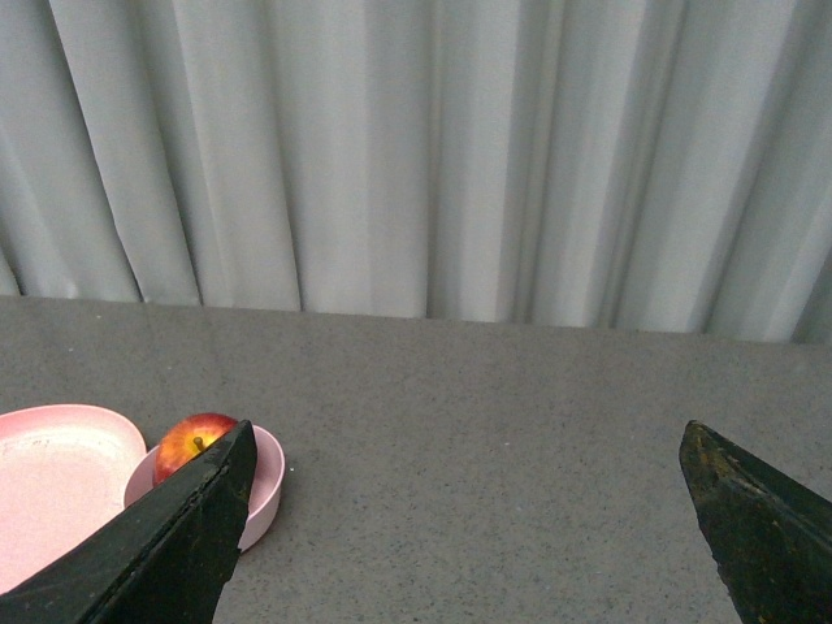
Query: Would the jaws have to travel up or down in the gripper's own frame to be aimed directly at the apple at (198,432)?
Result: down
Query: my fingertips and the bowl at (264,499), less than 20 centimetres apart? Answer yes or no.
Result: no
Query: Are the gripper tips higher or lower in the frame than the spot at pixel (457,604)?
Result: higher
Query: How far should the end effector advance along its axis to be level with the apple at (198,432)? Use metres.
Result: approximately 0.210 metres
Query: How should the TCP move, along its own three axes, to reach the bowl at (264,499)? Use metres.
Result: left 0.131 metres; down 0.264 metres; forward 0.210 metres
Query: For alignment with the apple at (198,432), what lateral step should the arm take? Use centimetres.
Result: left 16.9 centimetres
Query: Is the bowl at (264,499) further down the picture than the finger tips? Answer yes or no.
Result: yes
